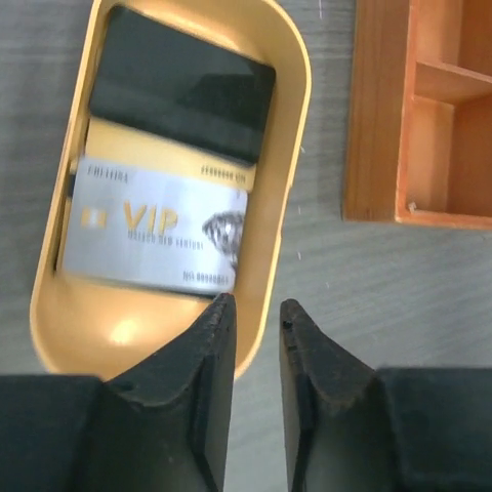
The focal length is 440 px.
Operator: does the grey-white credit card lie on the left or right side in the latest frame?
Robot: Left
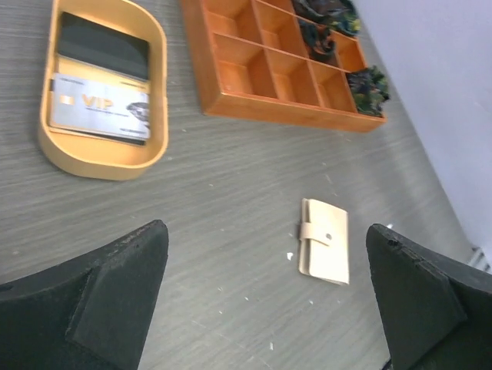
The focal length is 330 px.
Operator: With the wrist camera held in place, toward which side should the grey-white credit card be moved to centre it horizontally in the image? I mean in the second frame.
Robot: Right
